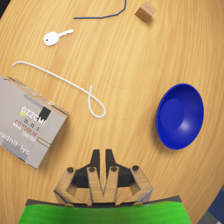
Input: Looking at this photo, what's the depth of the box seen at <21, 120>? Answer in a sentence.
Output: The camera sees the box seen at <21, 120> at a depth of 6.1 inches.
Input: What's the distance to the block seen at <145, 11> from the camera position? Answer in a sentence.
Output: The z-distance from the camera to the block seen at <145, 11> is 8.2 inches.
Input: From where this photo was taken, how far away is the bowl seen at <179, 116>? Answer in a sentence.
Output: In camera coordinates, the bowl seen at <179, 116> has a depth of 11.0 inches.
Input: how far apart the spot at <75, 139> and the key seen at <54, 37>
Answer in a sentence.
Output: The direct distance between the spot at <75, 139> and the key seen at <54, 37> works out to 7.5 inches.
Input: Camera-to-spot at <75, 139> range? Answer in a sentence.
Output: From the lens, the spot at <75, 139> is about 9.4 inches away.
Input: The spot at <67, 162> vs the key seen at <54, 37>, which is nearer the lens? Answer in a sentence.
Output: Between the spot at <67, 162> and the key seen at <54, 37>, the one that comes first in depth is the key seen at <54, 37>.
Input: Distance from camera: which is greater, the spot at <118, 25> or the spot at <43, 117>? Answer in a sentence.
Output: Comparing the spot at <43, 117> and the spot at <118, 25>, the more distant object is the spot at <118, 25>.
